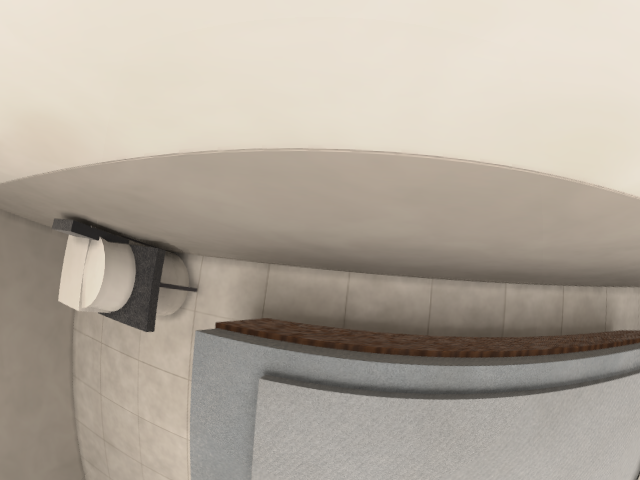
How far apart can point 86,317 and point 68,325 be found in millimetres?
250

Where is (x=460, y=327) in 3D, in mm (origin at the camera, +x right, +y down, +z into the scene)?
(750, 467, 1339)

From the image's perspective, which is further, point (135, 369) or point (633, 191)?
point (135, 369)

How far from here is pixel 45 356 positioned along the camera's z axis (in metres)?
1.381

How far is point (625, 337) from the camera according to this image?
70.6cm

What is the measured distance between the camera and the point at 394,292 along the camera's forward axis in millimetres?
1441

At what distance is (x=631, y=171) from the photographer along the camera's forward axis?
197 mm

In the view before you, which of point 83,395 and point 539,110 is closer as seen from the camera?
point 539,110

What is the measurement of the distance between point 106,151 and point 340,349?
0.794 metres

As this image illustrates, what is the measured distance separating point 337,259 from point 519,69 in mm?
1004

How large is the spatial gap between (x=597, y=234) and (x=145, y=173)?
3.065 ft

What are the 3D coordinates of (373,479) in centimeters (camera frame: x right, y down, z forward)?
(14.1, 63.3, 55.4)

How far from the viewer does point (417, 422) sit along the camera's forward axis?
58.0 centimetres

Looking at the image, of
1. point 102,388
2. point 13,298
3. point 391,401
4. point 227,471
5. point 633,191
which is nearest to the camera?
point 633,191

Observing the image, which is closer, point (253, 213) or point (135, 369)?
point (253, 213)

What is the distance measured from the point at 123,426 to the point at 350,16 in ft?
8.387

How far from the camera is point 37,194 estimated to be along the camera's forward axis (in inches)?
24.63

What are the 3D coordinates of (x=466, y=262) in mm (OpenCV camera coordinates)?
(505, 78, 888)

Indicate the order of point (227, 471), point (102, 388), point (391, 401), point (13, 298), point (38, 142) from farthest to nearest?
point (102, 388), point (13, 298), point (227, 471), point (391, 401), point (38, 142)

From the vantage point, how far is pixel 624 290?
1.145 m

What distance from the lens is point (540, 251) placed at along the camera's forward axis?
2.033 feet

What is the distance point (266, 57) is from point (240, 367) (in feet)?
2.497

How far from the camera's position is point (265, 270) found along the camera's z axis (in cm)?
157.6
